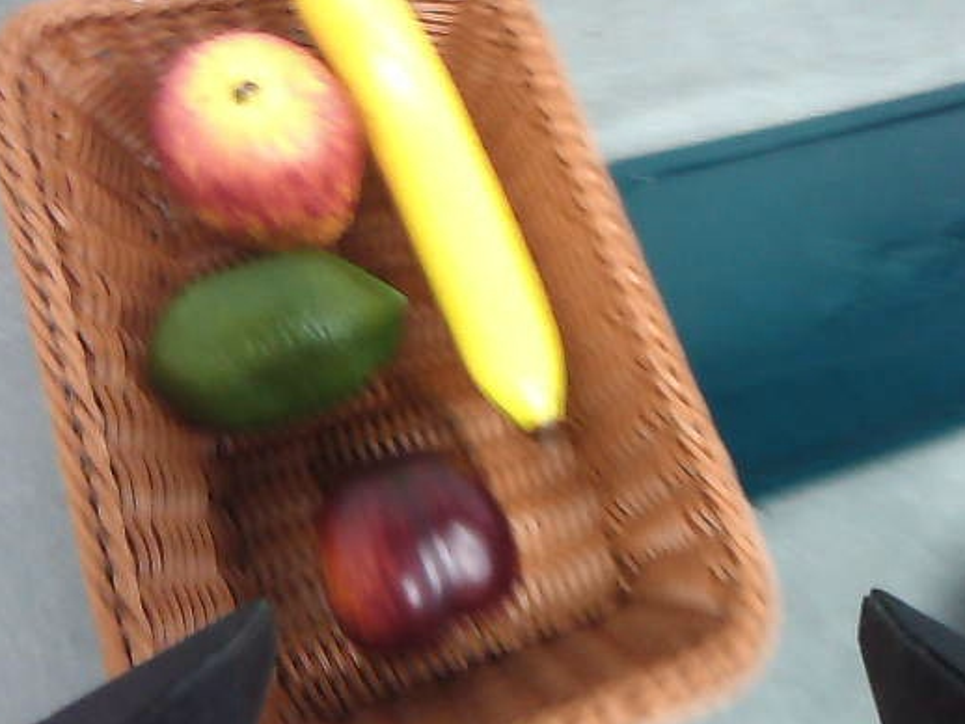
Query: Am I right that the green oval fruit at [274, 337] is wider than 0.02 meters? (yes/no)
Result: yes
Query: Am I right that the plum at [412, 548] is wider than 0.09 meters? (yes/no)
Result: no
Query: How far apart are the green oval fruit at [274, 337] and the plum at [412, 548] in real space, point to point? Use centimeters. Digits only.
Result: 8.3
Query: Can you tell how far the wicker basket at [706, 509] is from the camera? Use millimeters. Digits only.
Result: 284
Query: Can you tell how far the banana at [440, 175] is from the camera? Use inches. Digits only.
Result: 12.2
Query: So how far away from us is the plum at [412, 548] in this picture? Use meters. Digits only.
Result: 0.255
